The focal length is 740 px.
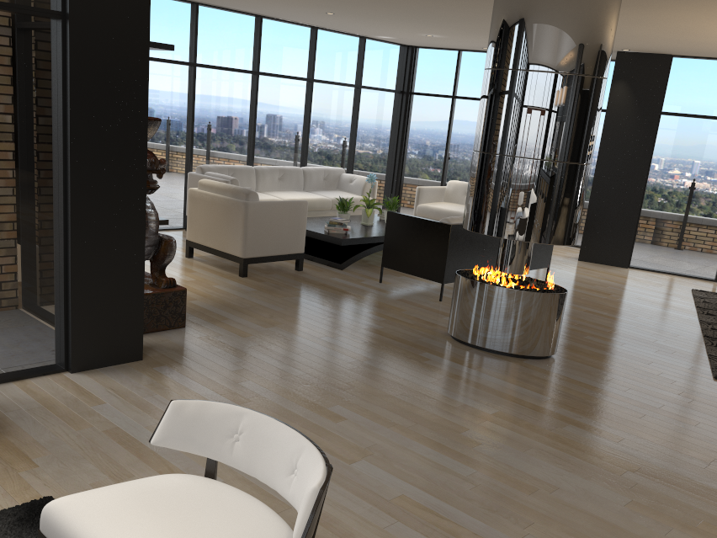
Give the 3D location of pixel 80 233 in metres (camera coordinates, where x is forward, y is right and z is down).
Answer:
(4.32, -1.62, -0.20)

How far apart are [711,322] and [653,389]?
255 cm

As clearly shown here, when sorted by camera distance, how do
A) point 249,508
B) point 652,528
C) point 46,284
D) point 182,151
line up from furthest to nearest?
point 182,151 → point 46,284 → point 652,528 → point 249,508

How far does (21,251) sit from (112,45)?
1261mm

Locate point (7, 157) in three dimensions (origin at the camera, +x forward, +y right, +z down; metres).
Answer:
(4.04, -1.90, -0.60)

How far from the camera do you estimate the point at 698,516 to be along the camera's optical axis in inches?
138

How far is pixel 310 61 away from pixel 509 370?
6.65 meters

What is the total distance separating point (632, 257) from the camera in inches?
400

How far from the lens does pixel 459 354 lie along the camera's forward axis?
5.63 metres

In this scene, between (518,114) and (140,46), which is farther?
(518,114)

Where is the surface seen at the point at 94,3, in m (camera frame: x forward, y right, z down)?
(4.12, -1.43, -1.43)

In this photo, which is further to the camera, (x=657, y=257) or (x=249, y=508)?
(x=657, y=257)

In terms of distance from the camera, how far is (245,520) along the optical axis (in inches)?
89.0

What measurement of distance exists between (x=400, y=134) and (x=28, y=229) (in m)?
8.63

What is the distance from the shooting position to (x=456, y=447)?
398 cm

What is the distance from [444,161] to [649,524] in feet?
30.1

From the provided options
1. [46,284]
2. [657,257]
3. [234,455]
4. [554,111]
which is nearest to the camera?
[234,455]

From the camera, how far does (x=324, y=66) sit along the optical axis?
1085 cm

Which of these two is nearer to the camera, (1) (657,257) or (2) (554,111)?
(2) (554,111)

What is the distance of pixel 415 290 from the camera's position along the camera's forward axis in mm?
7541

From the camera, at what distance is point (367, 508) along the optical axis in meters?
3.25

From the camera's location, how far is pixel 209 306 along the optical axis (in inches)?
244

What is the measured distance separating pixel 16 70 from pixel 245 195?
11.1 feet
